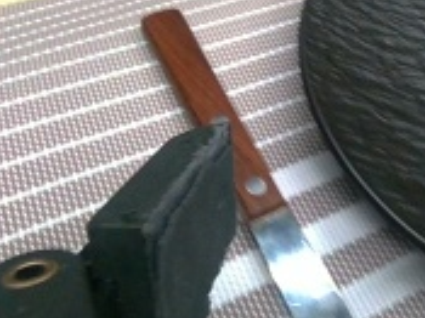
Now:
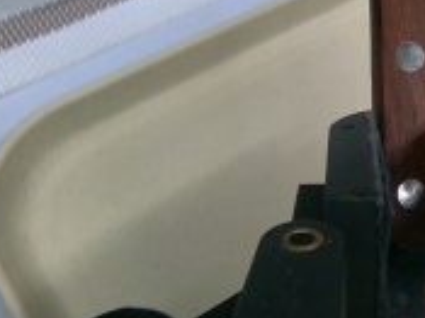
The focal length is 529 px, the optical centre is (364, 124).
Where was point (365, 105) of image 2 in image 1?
out of view
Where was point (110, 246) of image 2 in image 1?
out of view
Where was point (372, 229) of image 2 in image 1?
on the gripper
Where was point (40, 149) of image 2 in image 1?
out of view
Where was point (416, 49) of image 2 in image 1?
out of view
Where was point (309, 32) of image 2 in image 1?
out of view
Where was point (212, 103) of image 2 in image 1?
out of view
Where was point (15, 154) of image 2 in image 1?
out of view
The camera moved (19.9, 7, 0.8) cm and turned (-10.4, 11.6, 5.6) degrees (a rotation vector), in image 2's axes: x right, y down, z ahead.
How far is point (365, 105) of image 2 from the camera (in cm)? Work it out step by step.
Same point in image 1: out of view, so can't triangulate
Depth by eye ~ 18.5 cm
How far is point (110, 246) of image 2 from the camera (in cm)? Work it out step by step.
Same point in image 1: out of view, so can't triangulate
Depth by eye ~ 14.5 cm
